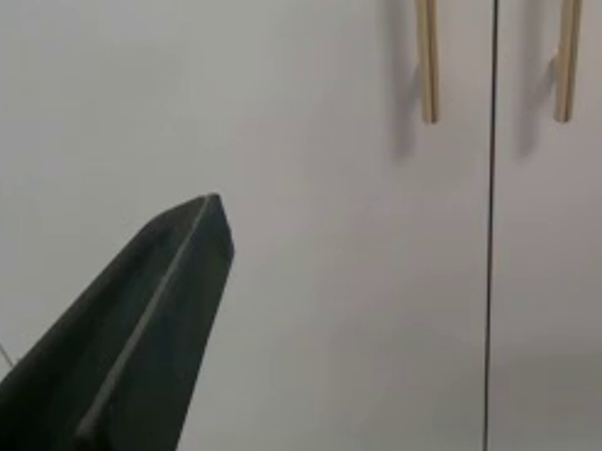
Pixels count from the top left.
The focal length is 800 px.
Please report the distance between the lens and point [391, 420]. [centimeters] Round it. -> about 75 cm
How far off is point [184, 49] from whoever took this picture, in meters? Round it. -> about 0.48 m
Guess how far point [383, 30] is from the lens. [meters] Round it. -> about 0.45 m
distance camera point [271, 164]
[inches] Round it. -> about 21 in
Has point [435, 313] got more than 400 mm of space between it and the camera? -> yes
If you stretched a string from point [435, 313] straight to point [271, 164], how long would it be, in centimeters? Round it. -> about 19 cm
